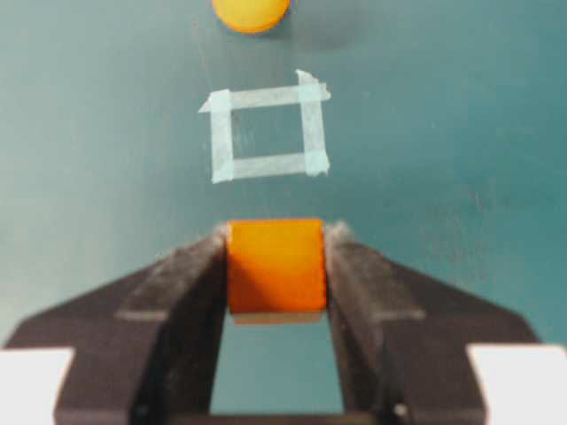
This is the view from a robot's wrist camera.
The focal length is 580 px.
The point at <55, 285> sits 30 cm from the camera.
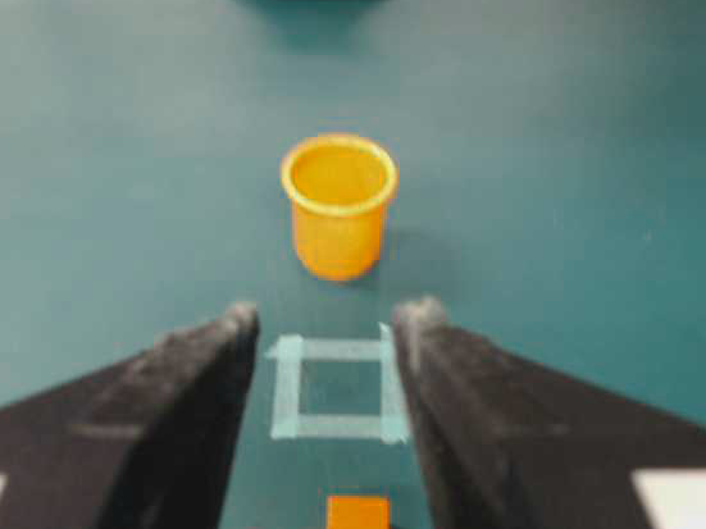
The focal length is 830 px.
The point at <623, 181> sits 52 cm from the camera.
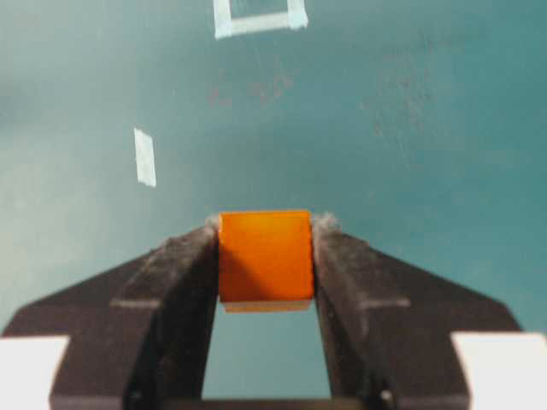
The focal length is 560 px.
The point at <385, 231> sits 31 cm from the camera.
